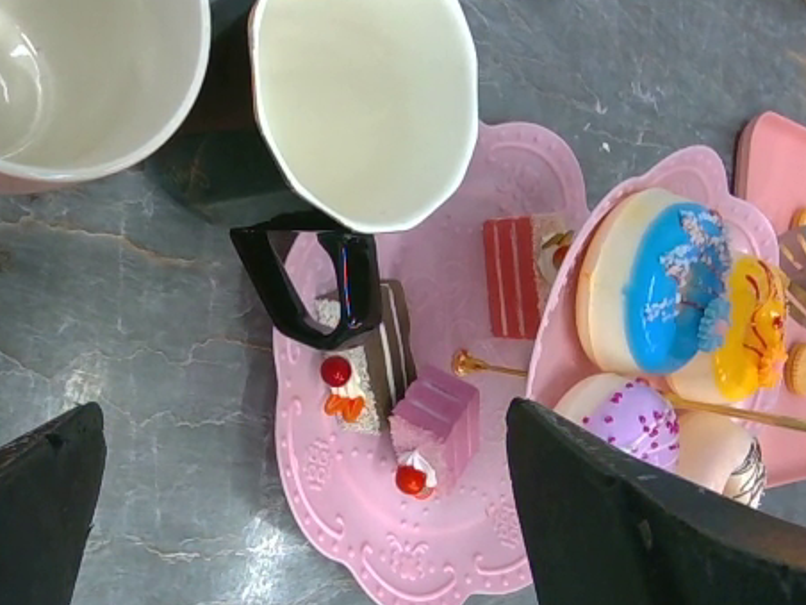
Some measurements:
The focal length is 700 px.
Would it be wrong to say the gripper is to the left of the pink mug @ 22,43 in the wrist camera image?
yes

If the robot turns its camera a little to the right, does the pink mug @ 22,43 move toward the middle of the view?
no

